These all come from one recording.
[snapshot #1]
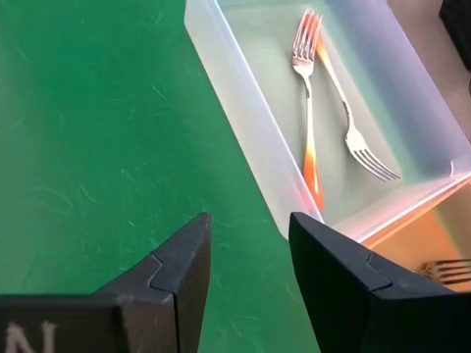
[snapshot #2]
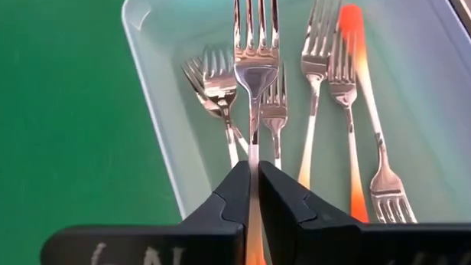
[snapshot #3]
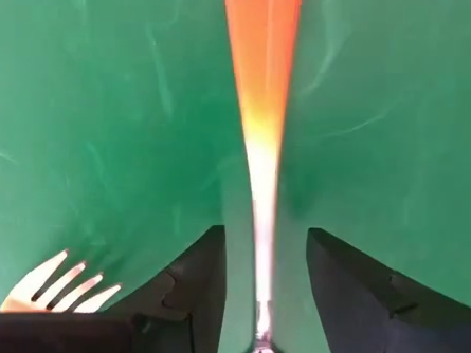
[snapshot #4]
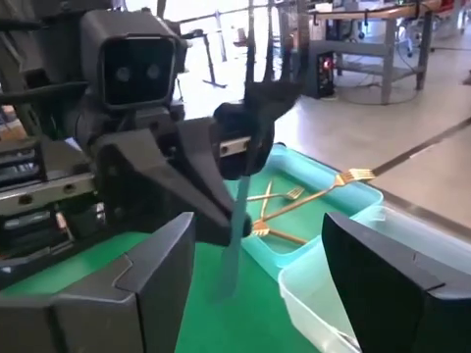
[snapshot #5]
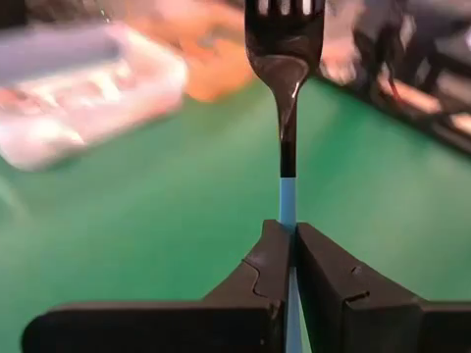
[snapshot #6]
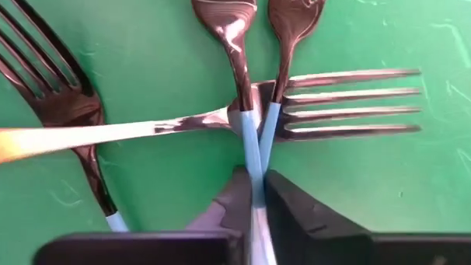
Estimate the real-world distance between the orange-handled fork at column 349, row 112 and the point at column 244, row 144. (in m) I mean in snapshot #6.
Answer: 0.049 metres
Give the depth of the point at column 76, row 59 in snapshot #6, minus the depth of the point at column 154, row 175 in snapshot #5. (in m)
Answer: -0.288 metres
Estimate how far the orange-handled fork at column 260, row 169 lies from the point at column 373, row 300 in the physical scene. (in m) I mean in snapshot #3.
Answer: 0.053 metres
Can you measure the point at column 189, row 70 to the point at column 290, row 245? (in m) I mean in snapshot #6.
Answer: 0.077 metres
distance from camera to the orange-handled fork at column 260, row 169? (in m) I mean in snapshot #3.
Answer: 0.107 metres
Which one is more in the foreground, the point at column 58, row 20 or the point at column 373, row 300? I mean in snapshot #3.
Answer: The point at column 373, row 300
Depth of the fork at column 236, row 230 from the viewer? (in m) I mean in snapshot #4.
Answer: 0.139 metres
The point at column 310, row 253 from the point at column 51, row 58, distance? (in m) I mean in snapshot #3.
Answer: 0.094 metres
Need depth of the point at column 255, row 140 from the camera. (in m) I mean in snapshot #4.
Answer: 0.232 metres
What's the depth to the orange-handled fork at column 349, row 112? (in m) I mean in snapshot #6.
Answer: 0.110 metres
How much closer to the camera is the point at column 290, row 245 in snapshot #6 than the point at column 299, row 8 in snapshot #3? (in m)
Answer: 0.027 metres
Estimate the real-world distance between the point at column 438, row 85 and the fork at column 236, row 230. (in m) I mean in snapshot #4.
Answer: 3.987 metres
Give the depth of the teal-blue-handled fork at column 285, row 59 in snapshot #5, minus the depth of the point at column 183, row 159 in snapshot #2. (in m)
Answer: -0.111 metres
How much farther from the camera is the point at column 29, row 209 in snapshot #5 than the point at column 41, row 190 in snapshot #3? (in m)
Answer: 0.225 metres
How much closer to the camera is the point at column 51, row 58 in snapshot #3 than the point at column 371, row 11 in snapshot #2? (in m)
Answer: 0.111 metres
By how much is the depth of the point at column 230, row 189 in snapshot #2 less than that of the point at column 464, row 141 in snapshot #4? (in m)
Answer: 2.254 metres
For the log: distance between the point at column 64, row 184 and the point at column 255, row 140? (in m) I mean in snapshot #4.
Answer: 0.127 metres
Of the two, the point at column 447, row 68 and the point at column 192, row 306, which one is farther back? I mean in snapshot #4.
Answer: The point at column 447, row 68
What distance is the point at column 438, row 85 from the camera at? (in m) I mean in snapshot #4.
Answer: 3.344 metres
